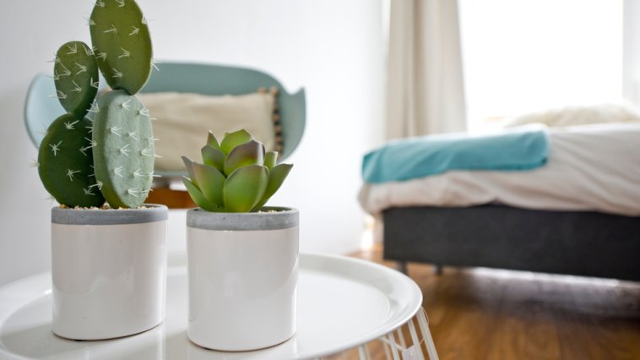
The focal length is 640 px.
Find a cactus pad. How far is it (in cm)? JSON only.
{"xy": [123, 149], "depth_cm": 57.1}
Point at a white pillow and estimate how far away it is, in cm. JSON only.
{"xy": [202, 118], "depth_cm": 135.9}
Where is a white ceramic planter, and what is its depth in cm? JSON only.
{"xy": [242, 277], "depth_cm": 54.0}
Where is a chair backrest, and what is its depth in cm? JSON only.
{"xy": [181, 82], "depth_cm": 142.0}
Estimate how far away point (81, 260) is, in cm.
55.6
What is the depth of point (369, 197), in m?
1.662
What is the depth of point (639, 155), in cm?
128.8
